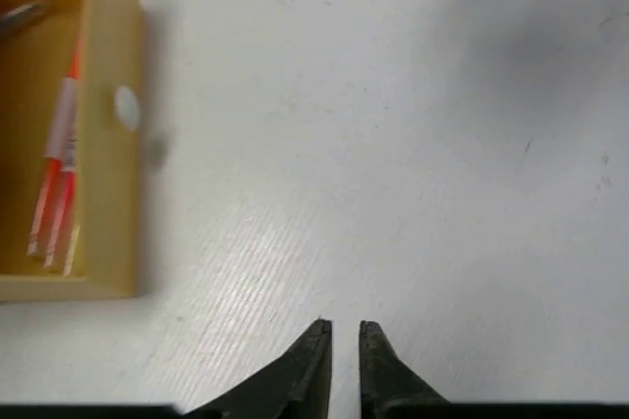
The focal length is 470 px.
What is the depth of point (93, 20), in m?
0.211
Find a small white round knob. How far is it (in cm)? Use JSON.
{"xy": [125, 100], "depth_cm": 23.1}
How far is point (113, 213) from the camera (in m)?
0.225
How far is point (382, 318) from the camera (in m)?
0.266
